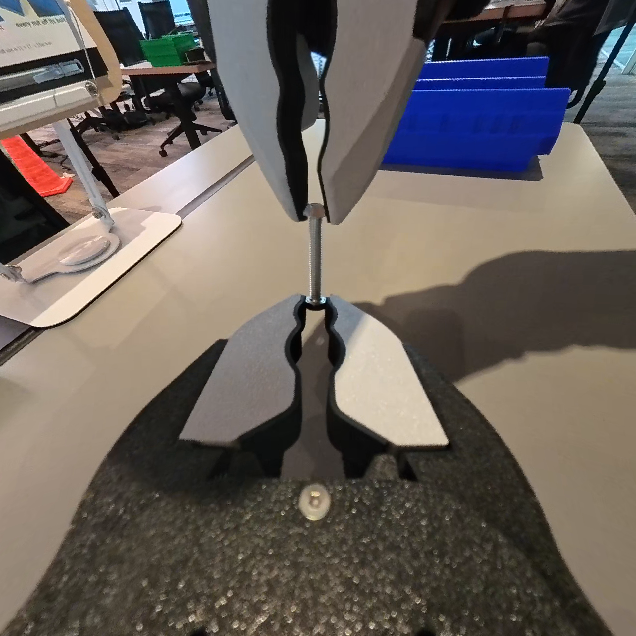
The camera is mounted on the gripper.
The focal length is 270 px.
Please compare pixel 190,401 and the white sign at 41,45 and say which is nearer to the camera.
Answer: pixel 190,401
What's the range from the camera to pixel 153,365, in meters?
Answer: 0.242 m
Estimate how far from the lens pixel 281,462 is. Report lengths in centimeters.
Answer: 18.1 cm
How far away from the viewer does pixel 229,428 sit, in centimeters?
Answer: 6.6 cm
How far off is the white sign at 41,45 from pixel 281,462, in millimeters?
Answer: 442 mm
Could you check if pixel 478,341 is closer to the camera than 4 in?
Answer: no
